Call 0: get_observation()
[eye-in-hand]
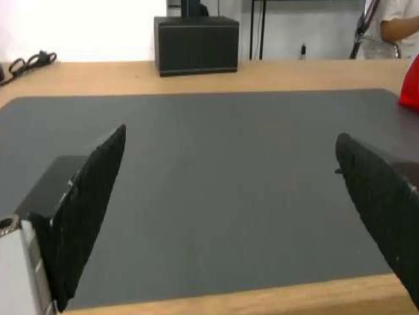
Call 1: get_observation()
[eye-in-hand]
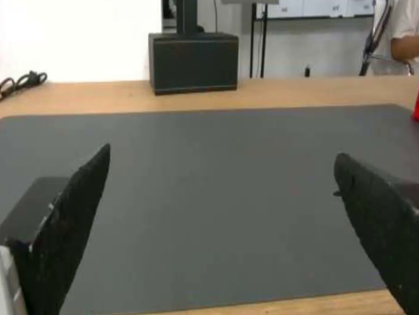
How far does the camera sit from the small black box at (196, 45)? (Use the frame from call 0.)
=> ~65.3 centimeters
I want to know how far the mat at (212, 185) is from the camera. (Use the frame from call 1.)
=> ~35.4 centimeters
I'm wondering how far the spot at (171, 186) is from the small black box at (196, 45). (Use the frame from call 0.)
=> ~39.7 centimeters
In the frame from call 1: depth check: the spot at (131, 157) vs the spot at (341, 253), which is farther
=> the spot at (131, 157)
